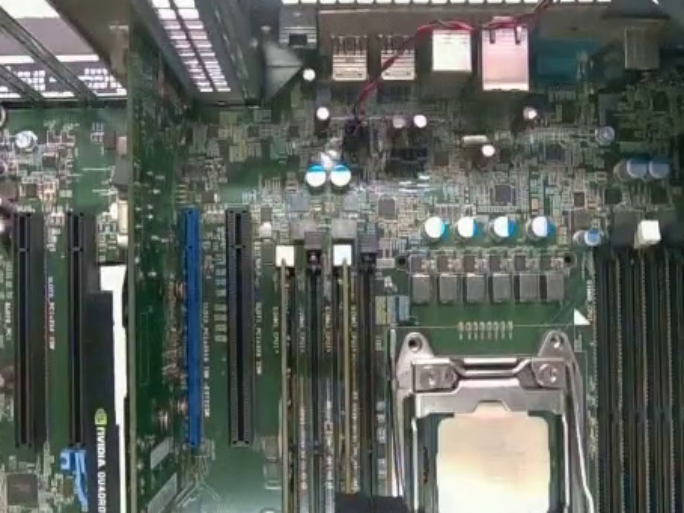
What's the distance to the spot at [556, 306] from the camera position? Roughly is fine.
24 centimeters.

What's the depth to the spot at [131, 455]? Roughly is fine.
16 centimeters.

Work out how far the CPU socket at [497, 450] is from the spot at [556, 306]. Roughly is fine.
6 centimeters.

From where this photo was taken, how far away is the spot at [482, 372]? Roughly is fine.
23 centimeters.

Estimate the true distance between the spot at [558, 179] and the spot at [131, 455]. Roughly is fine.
19 centimeters.

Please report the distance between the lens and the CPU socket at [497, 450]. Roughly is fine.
22 centimeters.

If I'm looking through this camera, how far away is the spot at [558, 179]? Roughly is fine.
24 centimeters.

